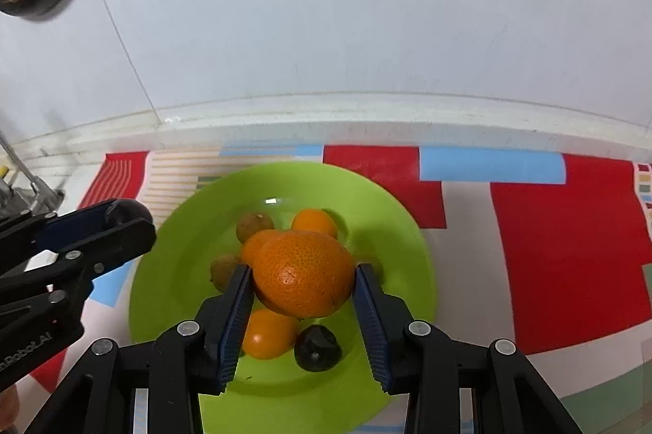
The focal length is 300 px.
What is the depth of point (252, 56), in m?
0.23
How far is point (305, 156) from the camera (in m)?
0.27
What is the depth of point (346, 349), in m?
0.16
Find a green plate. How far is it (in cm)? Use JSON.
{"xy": [275, 406], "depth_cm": 14.0}
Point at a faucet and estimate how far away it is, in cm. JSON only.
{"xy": [48, 197], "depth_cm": 32.5}
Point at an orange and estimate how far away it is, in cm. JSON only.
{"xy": [302, 272], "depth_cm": 10.2}
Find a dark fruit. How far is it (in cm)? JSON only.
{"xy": [316, 351], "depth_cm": 14.7}
